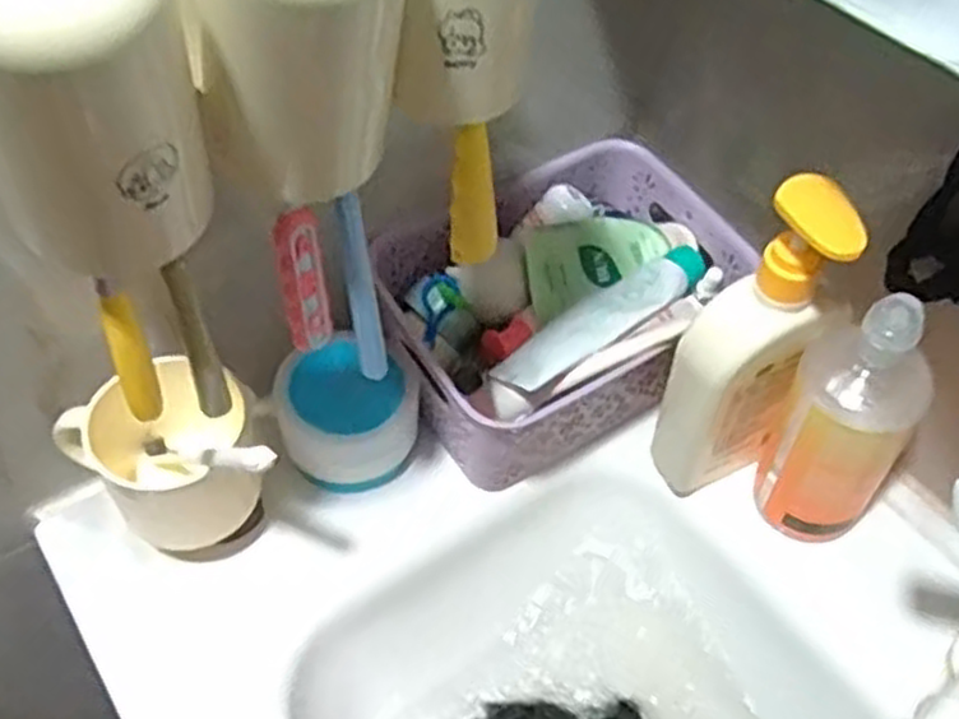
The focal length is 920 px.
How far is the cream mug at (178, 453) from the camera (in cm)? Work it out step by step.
Opposite edges: (107, 380), (241, 530)
True size ≈ 11.8 cm
Size in pixels = √((241 - 107)² + (530 - 380)²) = 201 px
Distance = focal length × true size / size in pixels = 920 × 11.8 / 201 = 54.0 cm
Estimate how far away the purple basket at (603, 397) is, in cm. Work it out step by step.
Opposite edges: (424, 415), (753, 248)
True size ≈ 25.2 cm
Size in pixels = √((753 - 424)² + (415 - 248)²) = 369 px
Distance = focal length × true size / size in pixels = 920 × 25.2 / 369 = 62.8 cm
